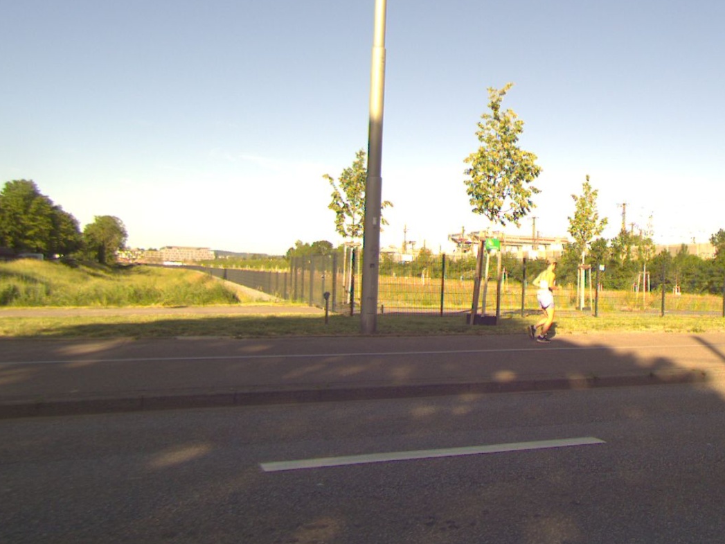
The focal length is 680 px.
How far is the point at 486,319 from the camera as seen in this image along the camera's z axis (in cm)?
1446

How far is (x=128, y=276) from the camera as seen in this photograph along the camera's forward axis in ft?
78.3

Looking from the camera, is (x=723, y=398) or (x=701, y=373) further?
(x=701, y=373)

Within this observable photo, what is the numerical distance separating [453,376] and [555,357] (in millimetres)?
2106

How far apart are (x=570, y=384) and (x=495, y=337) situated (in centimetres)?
327

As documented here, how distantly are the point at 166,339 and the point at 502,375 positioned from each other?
5083mm

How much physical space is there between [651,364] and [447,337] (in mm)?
3536

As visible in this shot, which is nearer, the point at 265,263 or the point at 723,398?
the point at 723,398

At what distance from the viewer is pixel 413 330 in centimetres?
1265

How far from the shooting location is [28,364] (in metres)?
8.54

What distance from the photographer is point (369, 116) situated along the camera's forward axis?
1339 cm

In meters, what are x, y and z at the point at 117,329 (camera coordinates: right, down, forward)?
(-3.86, 0.87, 11.64)

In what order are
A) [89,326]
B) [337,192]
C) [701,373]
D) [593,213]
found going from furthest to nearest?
[593,213] → [337,192] → [89,326] → [701,373]

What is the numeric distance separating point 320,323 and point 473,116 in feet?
20.4

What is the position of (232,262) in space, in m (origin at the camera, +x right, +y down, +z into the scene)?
(-9.84, -0.67, 54.83)

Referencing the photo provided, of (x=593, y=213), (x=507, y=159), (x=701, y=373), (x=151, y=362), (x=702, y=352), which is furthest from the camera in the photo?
(x=593, y=213)

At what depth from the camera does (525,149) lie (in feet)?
52.2

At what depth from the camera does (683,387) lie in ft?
27.6

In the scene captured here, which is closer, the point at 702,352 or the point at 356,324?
the point at 702,352

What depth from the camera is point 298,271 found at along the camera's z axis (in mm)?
25269

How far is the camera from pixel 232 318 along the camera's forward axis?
13019mm

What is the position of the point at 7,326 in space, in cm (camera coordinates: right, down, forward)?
(-535, 80, 1136)

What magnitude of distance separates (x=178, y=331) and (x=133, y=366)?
283 cm
